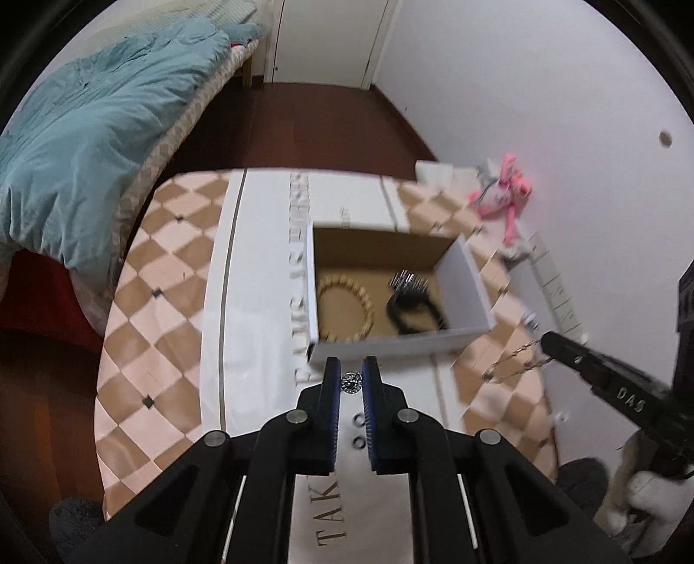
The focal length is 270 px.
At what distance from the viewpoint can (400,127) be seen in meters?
1.548

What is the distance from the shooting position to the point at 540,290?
74.7cm

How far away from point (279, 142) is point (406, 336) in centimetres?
127.1

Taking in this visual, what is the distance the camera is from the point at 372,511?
0.193 metres

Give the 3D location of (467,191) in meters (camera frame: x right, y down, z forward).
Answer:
(0.468, -0.408, 0.915)

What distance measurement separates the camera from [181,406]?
0.202 m

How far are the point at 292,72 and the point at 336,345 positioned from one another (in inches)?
94.64

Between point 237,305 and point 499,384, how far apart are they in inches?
12.89

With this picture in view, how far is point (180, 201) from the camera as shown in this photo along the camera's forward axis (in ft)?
1.040

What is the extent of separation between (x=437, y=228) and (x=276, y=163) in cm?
95.2

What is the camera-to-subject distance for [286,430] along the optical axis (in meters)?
0.069

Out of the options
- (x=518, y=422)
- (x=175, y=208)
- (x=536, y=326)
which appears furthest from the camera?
(x=536, y=326)

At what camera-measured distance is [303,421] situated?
73 millimetres

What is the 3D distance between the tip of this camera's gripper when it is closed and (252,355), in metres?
0.151

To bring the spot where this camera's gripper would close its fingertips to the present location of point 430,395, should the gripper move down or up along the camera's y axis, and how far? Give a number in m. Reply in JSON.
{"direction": "down", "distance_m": 0.074}

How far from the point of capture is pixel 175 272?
0.266 m

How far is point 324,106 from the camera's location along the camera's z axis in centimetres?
149.6

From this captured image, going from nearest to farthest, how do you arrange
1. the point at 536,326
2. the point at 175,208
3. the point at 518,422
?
the point at 518,422
the point at 175,208
the point at 536,326

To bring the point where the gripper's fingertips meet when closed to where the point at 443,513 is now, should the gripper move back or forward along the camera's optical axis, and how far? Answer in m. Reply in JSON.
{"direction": "back", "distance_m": 0.091}

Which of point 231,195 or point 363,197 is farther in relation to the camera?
point 363,197

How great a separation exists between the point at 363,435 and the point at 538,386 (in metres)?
0.267

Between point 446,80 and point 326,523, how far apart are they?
165.7 cm

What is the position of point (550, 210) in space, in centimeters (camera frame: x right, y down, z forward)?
(66.8, -27.9, 66.0)

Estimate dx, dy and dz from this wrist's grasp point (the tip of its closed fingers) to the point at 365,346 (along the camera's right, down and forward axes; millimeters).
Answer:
(14, 9, 90)

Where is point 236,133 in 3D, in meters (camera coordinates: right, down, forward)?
(-0.601, -0.864, 1.146)

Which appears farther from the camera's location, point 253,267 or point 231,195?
point 231,195

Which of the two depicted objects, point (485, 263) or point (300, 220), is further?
point (485, 263)
